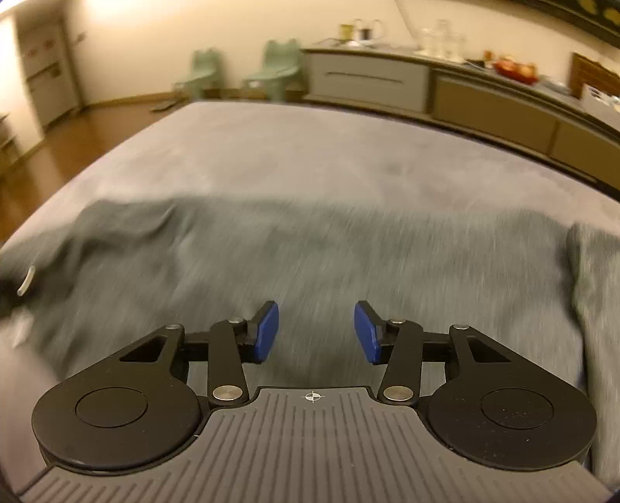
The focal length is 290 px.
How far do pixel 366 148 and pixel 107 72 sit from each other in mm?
3903

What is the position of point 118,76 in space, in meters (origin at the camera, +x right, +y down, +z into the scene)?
(-2.368, -2.062, 2.347)

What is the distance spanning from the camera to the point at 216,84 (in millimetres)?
1907

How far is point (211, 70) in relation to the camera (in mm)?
1805

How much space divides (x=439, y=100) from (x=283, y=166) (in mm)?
998

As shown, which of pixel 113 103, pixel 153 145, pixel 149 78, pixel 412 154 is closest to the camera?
pixel 412 154

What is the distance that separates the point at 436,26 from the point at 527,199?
4.290 feet

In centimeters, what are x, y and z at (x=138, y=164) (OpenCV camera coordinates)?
(-35.0, -16.7, 46.9)

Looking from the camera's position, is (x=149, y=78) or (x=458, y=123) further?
(x=149, y=78)

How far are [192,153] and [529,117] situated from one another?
1218 mm

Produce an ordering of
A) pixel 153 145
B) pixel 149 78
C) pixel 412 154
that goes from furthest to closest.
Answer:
pixel 149 78, pixel 153 145, pixel 412 154

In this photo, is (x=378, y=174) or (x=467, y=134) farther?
(x=467, y=134)

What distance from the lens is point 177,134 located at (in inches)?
21.46

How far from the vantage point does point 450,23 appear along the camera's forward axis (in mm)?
990

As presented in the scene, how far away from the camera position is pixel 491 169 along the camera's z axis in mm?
396

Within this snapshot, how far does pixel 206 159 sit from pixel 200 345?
0.44 m

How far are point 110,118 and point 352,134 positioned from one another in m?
3.25

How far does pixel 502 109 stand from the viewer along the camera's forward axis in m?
0.90

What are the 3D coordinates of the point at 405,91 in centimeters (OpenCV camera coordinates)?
(39.9, -70.8, 111.4)

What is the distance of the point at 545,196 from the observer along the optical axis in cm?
34.7

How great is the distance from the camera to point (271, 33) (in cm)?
147.1

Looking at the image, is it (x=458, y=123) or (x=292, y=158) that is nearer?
(x=292, y=158)

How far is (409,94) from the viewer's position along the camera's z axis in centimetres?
111.4
